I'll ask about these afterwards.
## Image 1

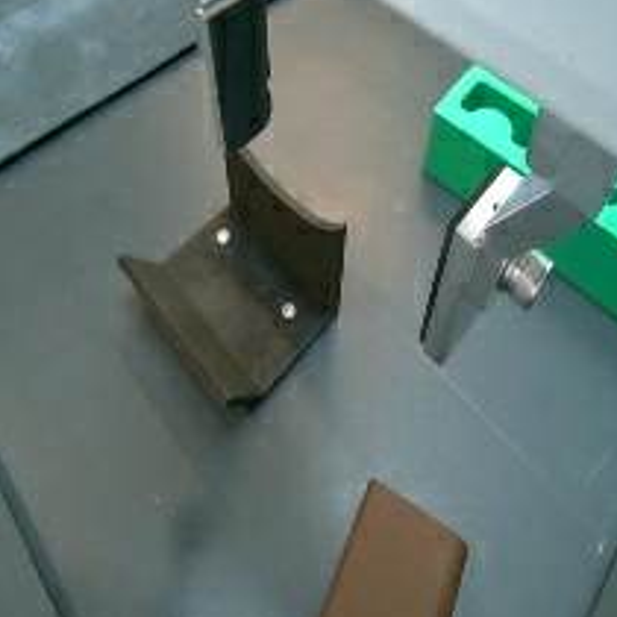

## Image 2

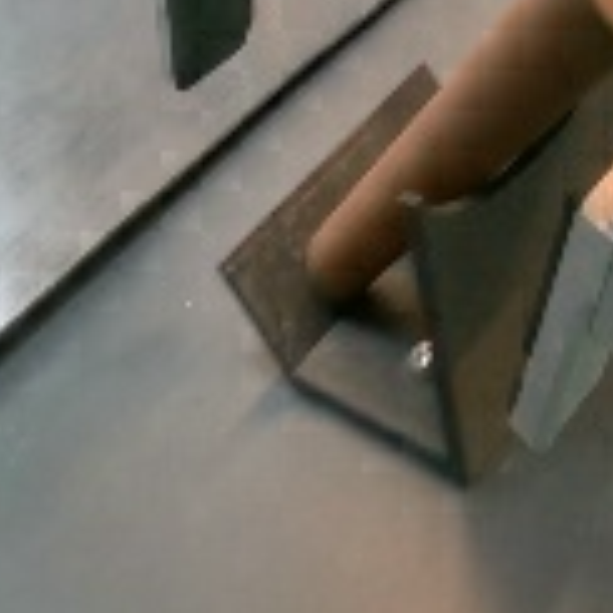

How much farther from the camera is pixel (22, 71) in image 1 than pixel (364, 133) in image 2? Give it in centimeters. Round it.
9 cm.
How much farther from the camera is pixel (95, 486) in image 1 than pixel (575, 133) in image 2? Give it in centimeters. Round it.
5 cm.
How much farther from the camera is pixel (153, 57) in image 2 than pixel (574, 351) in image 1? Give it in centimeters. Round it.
9 cm.
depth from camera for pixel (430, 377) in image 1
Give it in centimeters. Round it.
Approx. 32 cm.
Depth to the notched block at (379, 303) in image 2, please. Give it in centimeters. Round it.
Approx. 29 cm.
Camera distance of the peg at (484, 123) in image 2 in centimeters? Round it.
Approx. 20 cm.
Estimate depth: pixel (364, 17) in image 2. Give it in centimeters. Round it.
Approx. 48 cm.
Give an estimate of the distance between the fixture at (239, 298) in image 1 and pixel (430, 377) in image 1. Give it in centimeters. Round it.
Approx. 15 cm.
